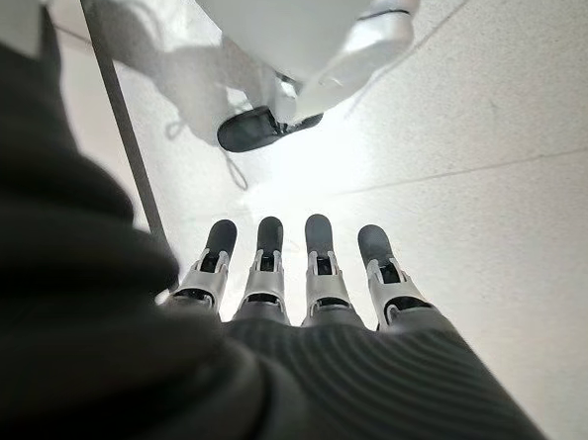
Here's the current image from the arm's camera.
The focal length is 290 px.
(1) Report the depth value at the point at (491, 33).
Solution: Maybe 524 millimetres.
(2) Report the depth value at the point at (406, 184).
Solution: Maybe 563 millimetres.
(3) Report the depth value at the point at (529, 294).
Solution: Maybe 634 millimetres.
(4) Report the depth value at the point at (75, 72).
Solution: Maybe 328 millimetres.
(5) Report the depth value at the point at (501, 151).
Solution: Maybe 569 millimetres.
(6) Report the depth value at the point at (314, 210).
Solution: Maybe 548 millimetres.
